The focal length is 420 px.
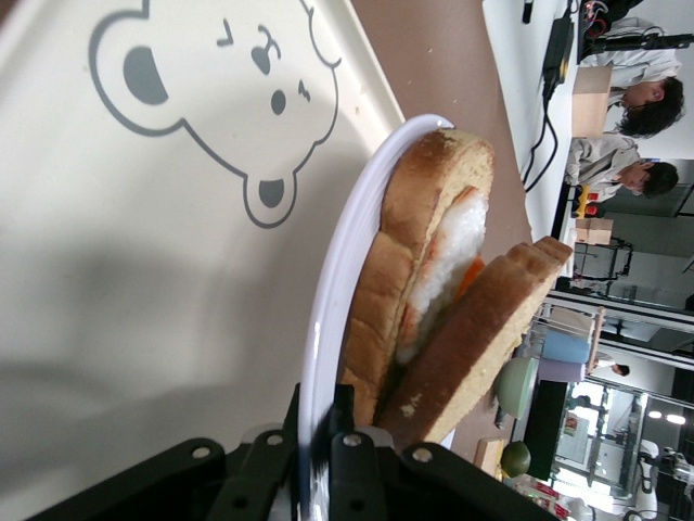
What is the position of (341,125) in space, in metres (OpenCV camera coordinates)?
(-0.005, -0.076, 0.228)

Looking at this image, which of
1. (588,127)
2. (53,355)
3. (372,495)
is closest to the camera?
(372,495)

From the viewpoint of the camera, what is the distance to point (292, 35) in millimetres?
184

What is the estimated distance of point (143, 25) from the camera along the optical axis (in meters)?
0.128

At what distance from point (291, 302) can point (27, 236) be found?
12.2cm

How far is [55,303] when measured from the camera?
12.0 cm

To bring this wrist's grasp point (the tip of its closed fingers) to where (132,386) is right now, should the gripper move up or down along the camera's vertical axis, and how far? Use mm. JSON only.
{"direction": "up", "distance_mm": 20}

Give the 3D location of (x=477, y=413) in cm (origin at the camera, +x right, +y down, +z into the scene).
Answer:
(23.0, 26.7, 75.8)

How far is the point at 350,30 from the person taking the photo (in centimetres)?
20.9

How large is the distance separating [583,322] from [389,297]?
113.1cm

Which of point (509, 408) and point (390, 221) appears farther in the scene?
point (509, 408)

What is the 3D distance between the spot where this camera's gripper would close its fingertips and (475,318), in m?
0.073

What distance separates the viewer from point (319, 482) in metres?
0.131

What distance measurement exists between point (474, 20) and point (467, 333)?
34.3 cm

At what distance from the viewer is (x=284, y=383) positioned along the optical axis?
0.222 metres

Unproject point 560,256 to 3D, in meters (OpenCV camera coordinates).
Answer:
(0.091, -0.004, 0.182)

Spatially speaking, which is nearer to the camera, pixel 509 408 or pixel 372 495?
pixel 372 495

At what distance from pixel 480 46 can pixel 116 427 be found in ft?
1.439

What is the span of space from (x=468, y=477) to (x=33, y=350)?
12.2 centimetres

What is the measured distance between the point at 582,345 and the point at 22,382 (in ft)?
3.980

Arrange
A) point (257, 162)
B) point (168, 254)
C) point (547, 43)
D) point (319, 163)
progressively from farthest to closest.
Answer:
point (547, 43)
point (319, 163)
point (257, 162)
point (168, 254)

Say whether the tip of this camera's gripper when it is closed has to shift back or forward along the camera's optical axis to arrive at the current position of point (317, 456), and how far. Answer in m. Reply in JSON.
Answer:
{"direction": "back", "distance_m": 0.033}

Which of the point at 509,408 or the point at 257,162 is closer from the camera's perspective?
the point at 257,162

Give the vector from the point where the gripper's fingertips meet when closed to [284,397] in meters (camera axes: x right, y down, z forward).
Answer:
(-0.025, 0.009, 0.060)

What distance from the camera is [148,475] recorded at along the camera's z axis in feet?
0.335

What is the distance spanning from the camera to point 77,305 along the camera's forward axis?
125 millimetres

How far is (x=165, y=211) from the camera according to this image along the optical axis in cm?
14.6
